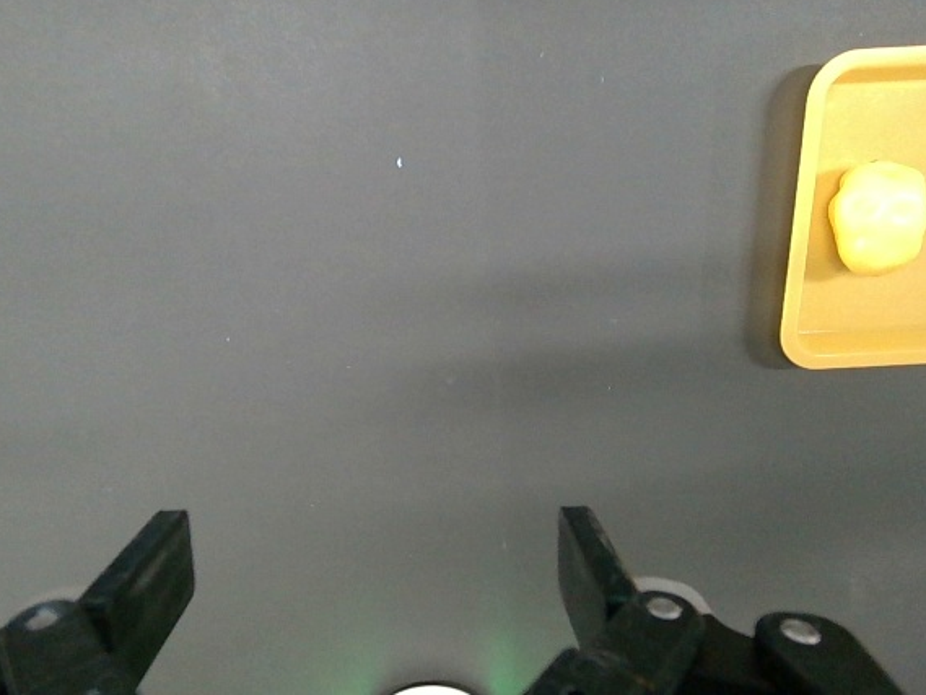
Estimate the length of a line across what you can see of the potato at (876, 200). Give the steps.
Actual size ≈ 8.8 cm
Endpoints: (872, 162), (886, 271)
Apparent size = √((886 − 872)² + (271 − 162)²) = 110 px
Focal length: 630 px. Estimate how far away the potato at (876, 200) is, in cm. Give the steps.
Distance = focal length × actual size ÷ apparent size = 630 × 8.8 ÷ 110 = 50.4 cm
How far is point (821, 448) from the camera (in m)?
0.602
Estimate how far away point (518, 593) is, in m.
0.640
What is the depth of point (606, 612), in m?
0.115
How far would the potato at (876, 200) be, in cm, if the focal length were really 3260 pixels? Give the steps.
Distance = focal length × actual size ÷ apparent size = 3260 × 8.8 ÷ 110 = 260.8 cm
